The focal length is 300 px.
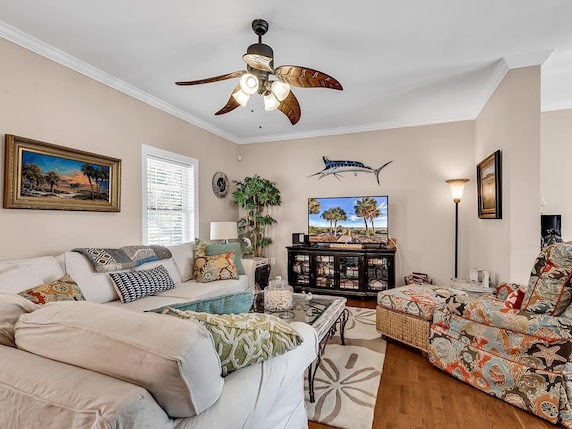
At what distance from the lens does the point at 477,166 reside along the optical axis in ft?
13.1

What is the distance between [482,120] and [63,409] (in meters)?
4.62

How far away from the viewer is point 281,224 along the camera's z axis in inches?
210

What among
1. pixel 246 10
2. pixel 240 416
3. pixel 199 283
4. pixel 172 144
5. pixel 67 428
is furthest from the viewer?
pixel 172 144

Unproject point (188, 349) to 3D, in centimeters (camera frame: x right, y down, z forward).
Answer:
(-26, 36, 81)

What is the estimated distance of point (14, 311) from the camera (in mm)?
1071

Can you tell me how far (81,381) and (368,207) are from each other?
14.1 feet

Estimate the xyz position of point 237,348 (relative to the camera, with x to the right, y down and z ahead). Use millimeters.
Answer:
(-168, 468, 1068)

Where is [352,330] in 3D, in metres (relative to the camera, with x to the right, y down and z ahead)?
(0.71, 1.23, 3.23)

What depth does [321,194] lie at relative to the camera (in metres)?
5.11

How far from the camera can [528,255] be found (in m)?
2.70

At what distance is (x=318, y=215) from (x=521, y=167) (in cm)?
279

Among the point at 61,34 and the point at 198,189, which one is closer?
the point at 61,34

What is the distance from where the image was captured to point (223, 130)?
5070mm

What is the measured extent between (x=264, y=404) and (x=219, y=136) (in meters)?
4.59

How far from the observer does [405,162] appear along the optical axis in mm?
4614

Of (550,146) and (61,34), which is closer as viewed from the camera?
(61,34)

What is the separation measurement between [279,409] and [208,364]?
62 cm

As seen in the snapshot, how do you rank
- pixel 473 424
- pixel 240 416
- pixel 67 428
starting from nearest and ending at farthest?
1. pixel 67 428
2. pixel 240 416
3. pixel 473 424

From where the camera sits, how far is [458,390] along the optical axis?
212cm

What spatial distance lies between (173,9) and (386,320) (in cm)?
313

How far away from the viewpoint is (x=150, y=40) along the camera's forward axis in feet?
8.44

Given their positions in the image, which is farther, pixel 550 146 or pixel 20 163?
pixel 550 146
